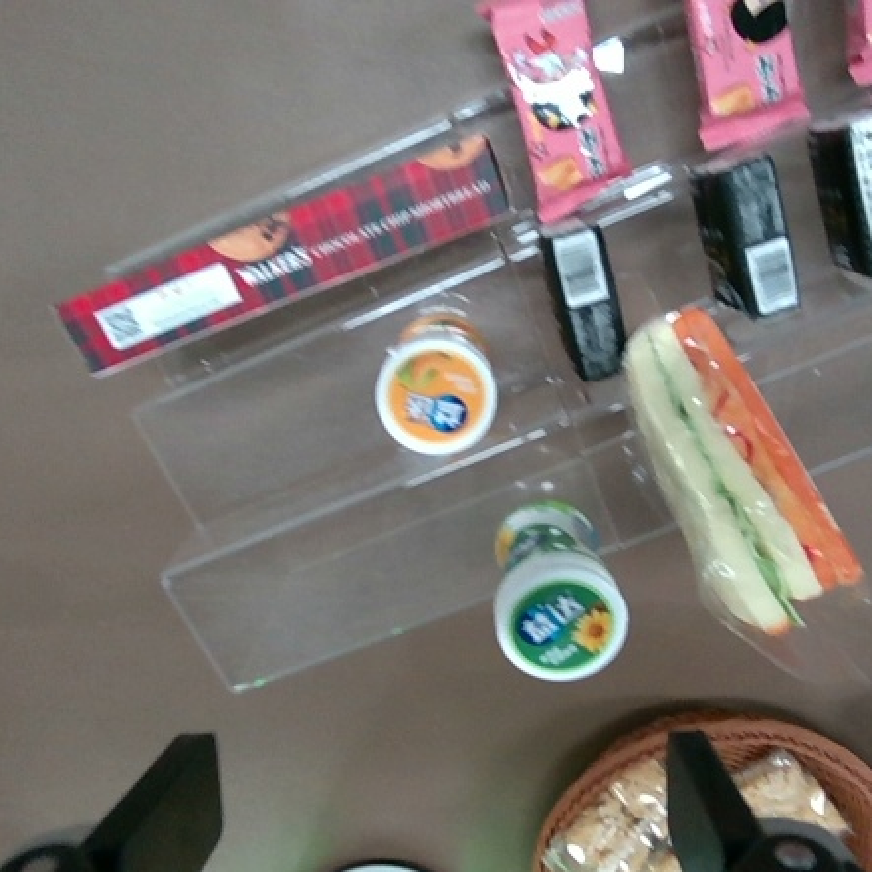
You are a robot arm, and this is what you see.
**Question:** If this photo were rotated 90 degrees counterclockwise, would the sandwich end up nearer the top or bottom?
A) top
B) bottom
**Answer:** A) top

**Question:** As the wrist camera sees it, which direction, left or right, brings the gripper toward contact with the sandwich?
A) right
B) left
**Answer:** A) right

